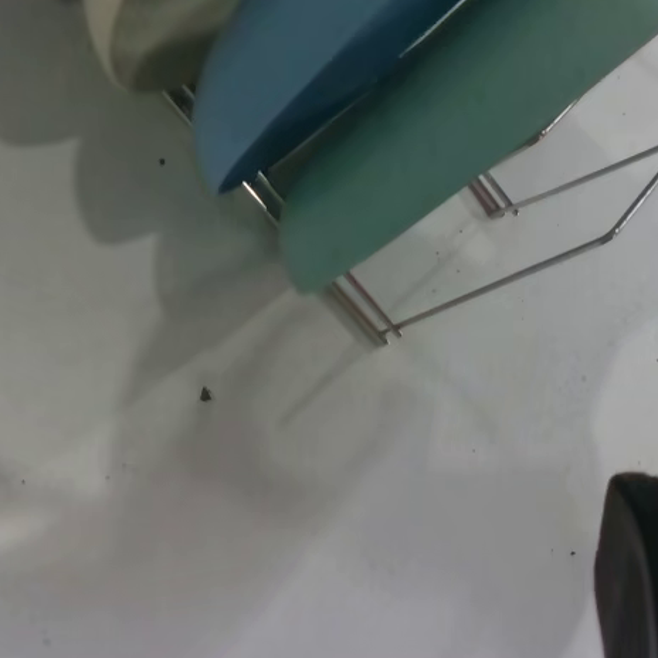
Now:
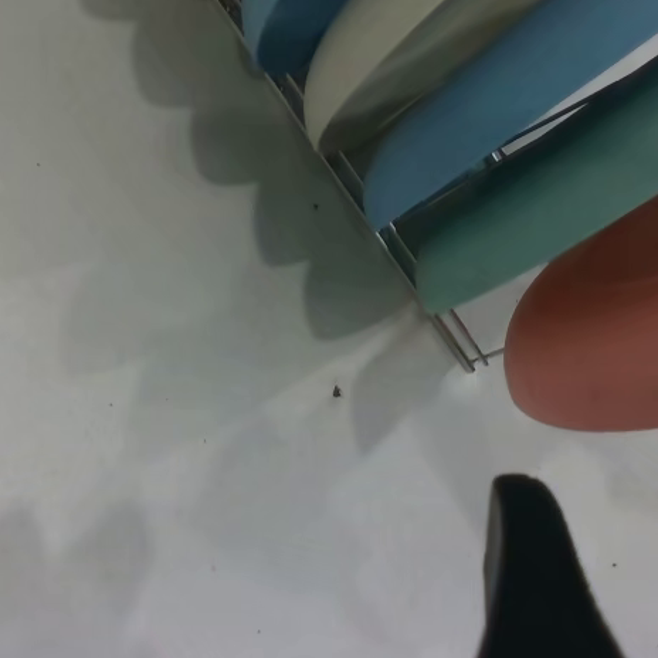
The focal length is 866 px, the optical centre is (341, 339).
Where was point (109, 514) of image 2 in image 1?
out of view
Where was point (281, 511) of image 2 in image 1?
[138, 553]
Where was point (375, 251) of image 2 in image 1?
[247, 212]
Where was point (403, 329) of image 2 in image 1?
[291, 305]
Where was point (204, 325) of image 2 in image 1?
[14, 333]
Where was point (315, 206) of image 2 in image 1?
[161, 162]
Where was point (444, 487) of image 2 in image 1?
[356, 491]
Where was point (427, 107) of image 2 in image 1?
[229, 26]
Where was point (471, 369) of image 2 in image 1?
[383, 342]
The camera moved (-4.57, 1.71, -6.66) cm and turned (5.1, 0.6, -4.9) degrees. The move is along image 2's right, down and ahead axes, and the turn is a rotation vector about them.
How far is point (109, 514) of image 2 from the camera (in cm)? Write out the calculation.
In image 1: out of view, so can't triangulate
Estimated depth ≈ 28.0 cm
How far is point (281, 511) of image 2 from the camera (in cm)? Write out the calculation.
In image 1: (138, 553)
Lens distortion: small
Corrected for the turn = (138, 553) rotated by (-5.1, -0.6, 4.9) degrees = (102, 618)
Shift in x = 102 - 281 = -179 px
Pixels from centre = 102 - 341 = -239 px
Depth = (focal length · move right - pixels from centre · move ahead) / shift = (866 · (-4.57) - (-239) · (-6.66)) / (-179) = (-3957.62 - 1591.74) / (-179) = -5549.36 / (-179) = 31.0 cm
